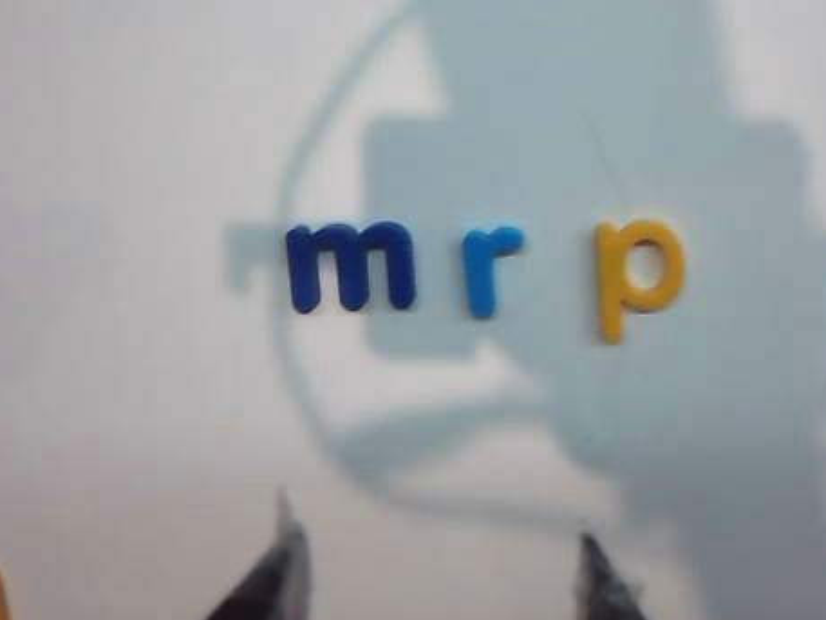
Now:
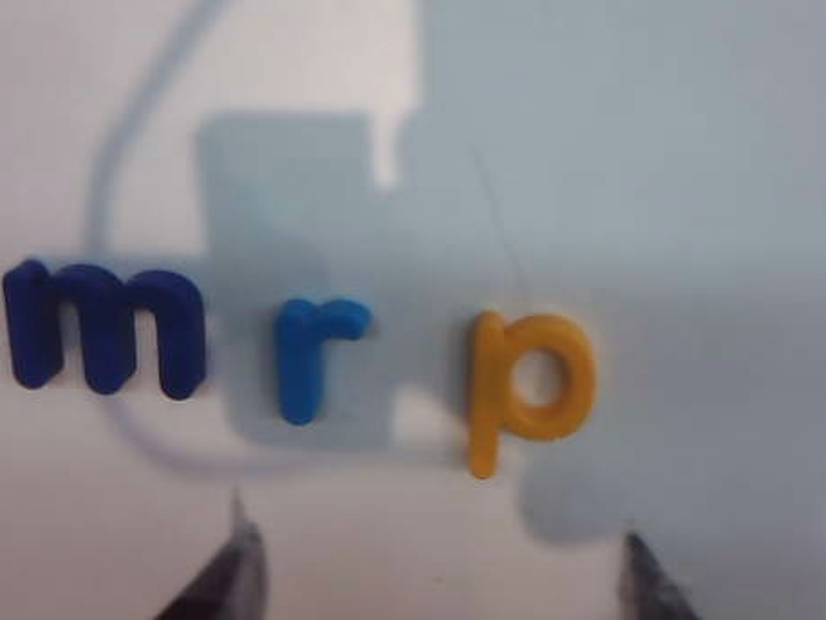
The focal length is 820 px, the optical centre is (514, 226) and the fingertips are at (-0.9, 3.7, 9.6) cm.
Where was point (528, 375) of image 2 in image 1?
[637, 262]
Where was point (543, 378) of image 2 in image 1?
[647, 263]
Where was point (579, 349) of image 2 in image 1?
[671, 237]
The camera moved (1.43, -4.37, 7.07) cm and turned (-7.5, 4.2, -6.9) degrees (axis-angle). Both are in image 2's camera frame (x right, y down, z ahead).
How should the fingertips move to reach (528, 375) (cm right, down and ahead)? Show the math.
Same point in image 1: (637, 262)
Lens distortion: small
Without the rotation = (637, 262) rotated by (7.5, -4.2, 6.9) degrees = (578, 166)
Shift in y = 166 - 375 = -209 px
Pixels from centre = 166 - 226 = -60 px
Depth = (focal length * move down - pixels from centre * move ahead) / shift = (820 * (-4.37) - (-60) * 7.07) / (-209) = (-3583.4 - (-424.2)) / (-209) = -3159.2 / (-209) = 15.1 cm
Right of the camera = (x - centre x) * depth / focal length = (528 - 514) * 15.1 / 820 = 0.3 cm
Down from the camera = (y - centre y) * depth / focal length = (375 - 226) * 15.1 / 820 = 2.7 cm
From the fingertips = (right, down, depth) - fingertips = (0.3, 2.7, 15.1) - (-0.9, 3.7, 9.6) = (1.2, -1.0, 5.5) cm
Is that point where the fingertips would close? no
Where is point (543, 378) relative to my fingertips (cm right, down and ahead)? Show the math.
Same point in image 1: (647, 263)
Lens distortion: small
Without the rotation = (647, 263) rotated by (7.5, -4.2, 6.9) degrees = (587, 168)
Shift in y = 168 - 378 = -210 px
Pixels from centre = 168 - 226 = -58 px
Depth = (focal length * move down - pixels from centre * move ahead) / shift = (820 * (-4.37) - (-58) * 7.07) / (-210) = (-3583.4 - (-410.06)) / (-210) = -3173.34 / (-210) = 15.1 cm
Right of the camera = (x - centre x) * depth / focal length = (543 - 514) * 15.1 / 820 = 0.5 cm
Down from the camera = (y - centre y) * depth / focal length = (378 - 226) * 15.1 / 820 = 2.8 cm
From the fingertips = (right, down, depth) - fingertips = (0.5, 2.8, 15.1) - (-0.9, 3.7, 9.6) = (1.4, -0.9, 5.5) cm
Is that point where the fingertips would close? no
